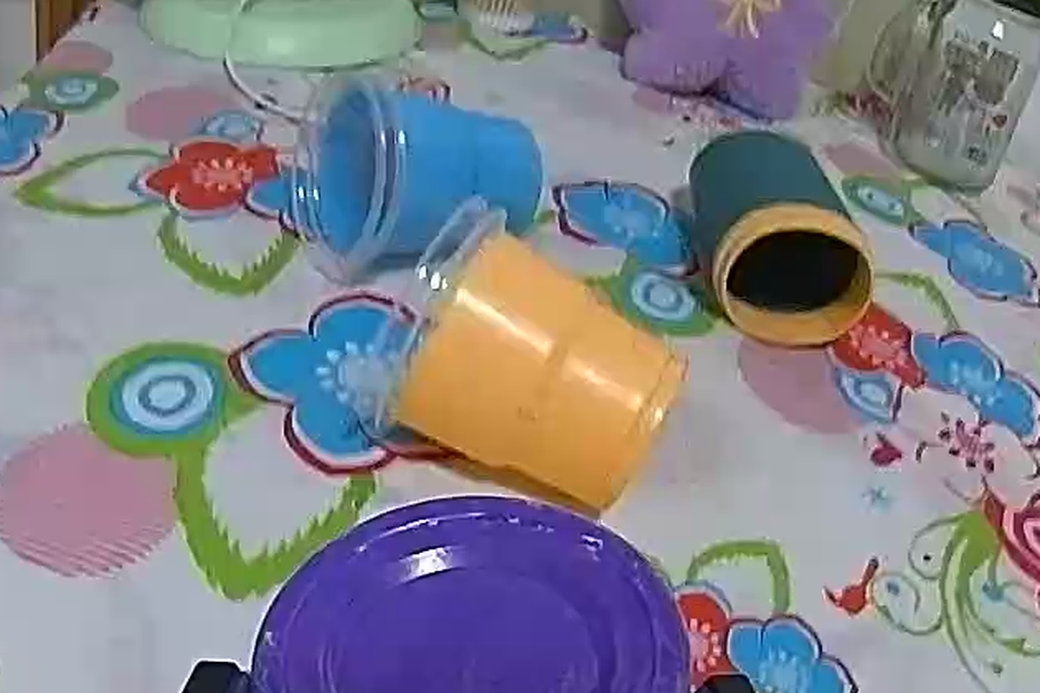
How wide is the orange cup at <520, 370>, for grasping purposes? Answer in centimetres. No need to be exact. Approximately 8 cm.
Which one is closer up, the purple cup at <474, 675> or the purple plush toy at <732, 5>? Pretty sure it's the purple cup.
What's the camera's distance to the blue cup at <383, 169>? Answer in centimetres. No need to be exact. Roughly 36 cm from the viewpoint.
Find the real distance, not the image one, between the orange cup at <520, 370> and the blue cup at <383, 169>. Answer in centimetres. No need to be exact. approx 12 cm
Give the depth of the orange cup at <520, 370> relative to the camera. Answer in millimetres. Roughly 280 mm.
